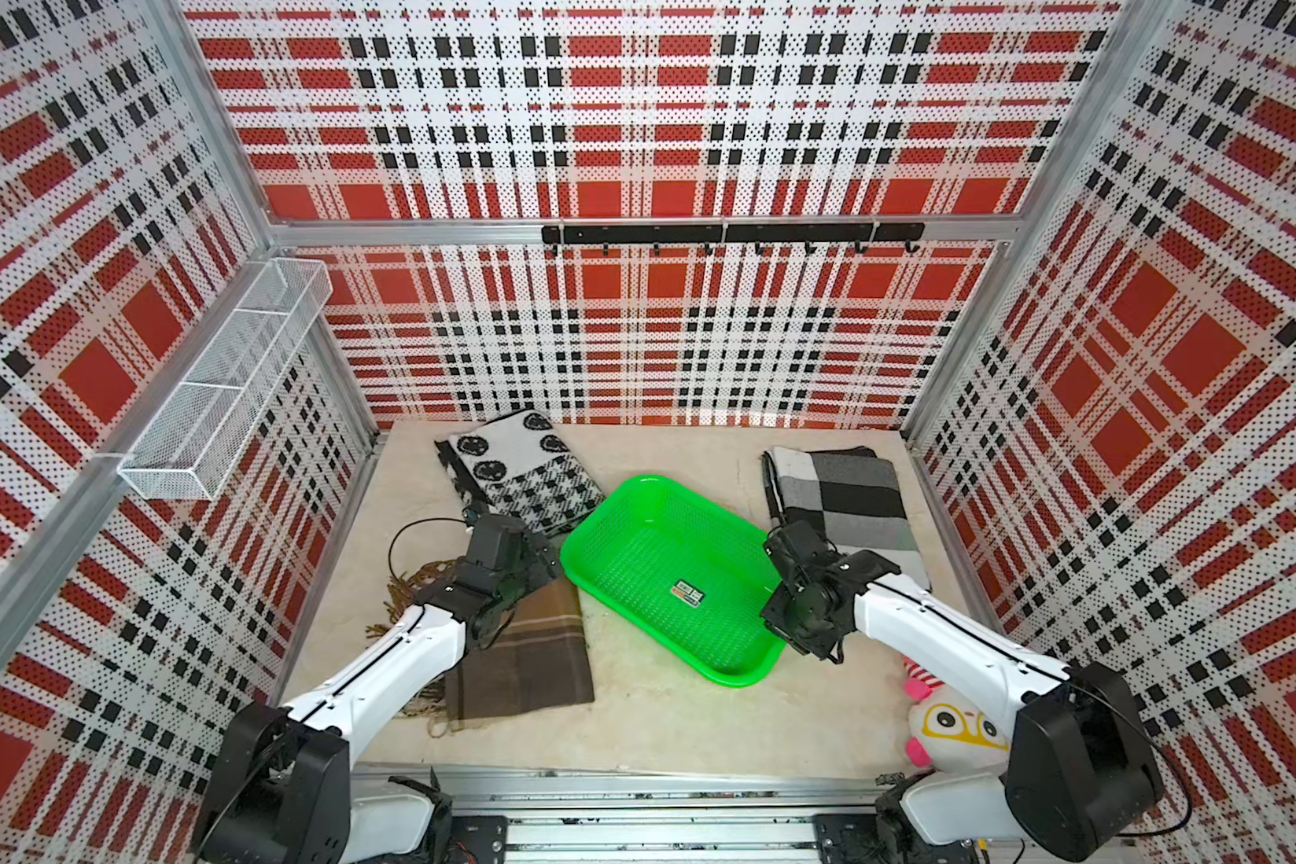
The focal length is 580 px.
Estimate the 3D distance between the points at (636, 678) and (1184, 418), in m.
0.78
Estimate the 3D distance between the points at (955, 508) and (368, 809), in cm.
111.6
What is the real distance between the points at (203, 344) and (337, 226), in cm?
30.0
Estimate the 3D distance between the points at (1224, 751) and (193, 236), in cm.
140.0
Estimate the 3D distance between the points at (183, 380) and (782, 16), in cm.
86.9
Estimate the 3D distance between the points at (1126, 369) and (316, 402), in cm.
128.3
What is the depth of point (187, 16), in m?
0.72
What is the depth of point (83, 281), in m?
0.61
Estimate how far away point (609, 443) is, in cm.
122.7
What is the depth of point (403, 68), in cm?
75.9
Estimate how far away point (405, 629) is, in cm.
56.1
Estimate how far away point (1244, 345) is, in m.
0.61
